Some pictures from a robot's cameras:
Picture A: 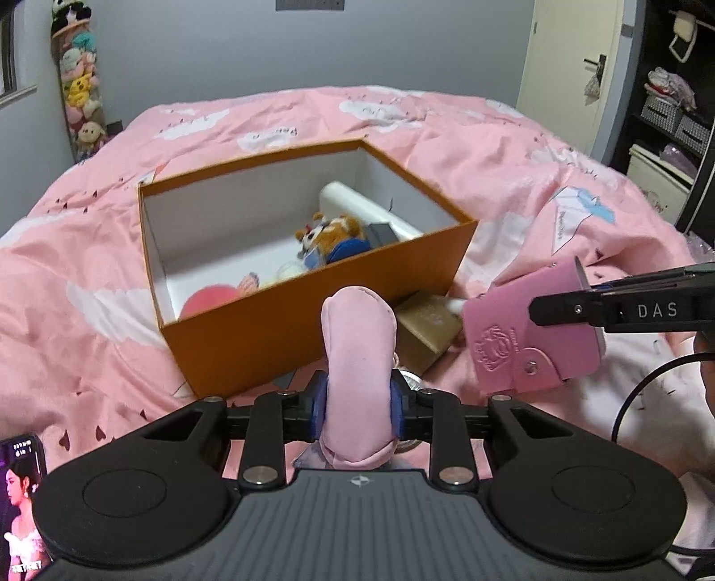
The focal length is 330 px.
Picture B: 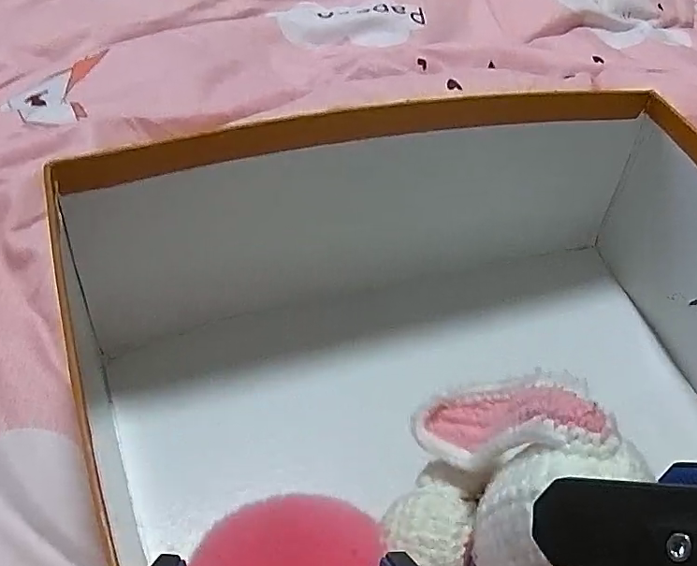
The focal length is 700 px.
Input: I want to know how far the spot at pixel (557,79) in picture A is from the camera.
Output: About 67 inches from the camera.
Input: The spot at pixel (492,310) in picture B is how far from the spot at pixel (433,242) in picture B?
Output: 2 inches
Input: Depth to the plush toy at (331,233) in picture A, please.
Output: Estimated at 12 inches.
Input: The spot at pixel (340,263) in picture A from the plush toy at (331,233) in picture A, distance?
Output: Looks like 3 inches.
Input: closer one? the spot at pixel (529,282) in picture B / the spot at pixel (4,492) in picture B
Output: It's the spot at pixel (4,492) in picture B.
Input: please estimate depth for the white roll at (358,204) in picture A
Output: Estimated at 16 inches.
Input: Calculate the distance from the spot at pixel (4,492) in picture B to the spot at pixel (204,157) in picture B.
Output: approx 6 inches
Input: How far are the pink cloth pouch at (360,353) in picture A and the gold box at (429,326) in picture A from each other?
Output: Around 7 inches, point to point.
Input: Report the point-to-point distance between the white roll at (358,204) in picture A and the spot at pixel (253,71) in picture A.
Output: approx 76 inches
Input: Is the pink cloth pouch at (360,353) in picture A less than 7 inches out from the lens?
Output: Yep.
